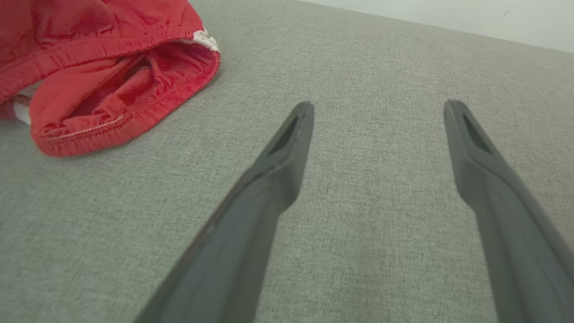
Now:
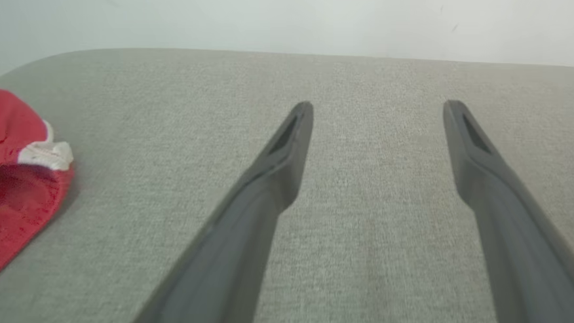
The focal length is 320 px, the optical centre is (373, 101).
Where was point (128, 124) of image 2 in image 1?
[248, 38]
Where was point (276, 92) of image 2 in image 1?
[355, 34]
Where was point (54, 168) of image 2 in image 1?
[213, 49]
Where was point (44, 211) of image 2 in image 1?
[203, 78]
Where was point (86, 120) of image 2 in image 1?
[216, 31]
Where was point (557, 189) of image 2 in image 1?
out of view
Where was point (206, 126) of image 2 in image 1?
[306, 48]
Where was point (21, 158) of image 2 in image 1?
[195, 37]
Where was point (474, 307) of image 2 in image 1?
hidden
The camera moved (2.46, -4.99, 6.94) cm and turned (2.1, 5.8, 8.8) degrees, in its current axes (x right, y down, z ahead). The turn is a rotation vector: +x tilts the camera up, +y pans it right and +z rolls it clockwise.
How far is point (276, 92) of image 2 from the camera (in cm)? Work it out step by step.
Match in image 1: (355, 34)
Lens distortion: small
Corrected for the turn = (355, 34) rotated by (-2.1, -5.8, -8.8) degrees = (313, 51)
Disparity in y = 51 - 92 = -41 px
Pixels from centre = 51 - 101 = -50 px
Depth = (focal length * move down - pixels from centre * move ahead) / disparity = (320 * (-4.99) - (-50) * 6.94) / (-41) = (-1596.8 - (-347)) / (-41) = -1249.8 / (-41) = 30.5 cm
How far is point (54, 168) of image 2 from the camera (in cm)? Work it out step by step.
Match in image 1: (213, 49)
Lens distortion: too large to triangulate
Estimated depth ≈ 17.8 cm
